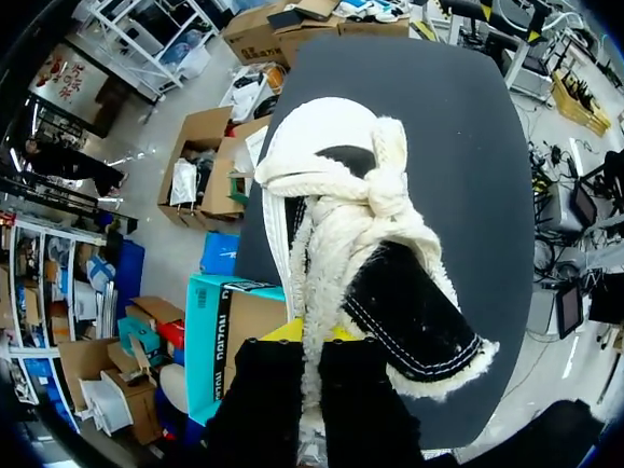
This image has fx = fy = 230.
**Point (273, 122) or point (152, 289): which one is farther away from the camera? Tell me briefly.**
It would be point (152, 289).

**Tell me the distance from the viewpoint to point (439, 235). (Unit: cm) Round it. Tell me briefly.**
The camera is 40cm from point (439, 235).

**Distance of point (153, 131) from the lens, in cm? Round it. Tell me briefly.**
About 210cm.

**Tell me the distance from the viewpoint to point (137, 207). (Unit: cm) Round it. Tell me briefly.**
Its depth is about 189cm.

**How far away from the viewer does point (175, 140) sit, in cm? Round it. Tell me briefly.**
Approximately 187cm.

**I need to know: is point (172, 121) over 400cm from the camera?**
no

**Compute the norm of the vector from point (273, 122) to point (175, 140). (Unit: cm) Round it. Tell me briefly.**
I'd say 195cm.

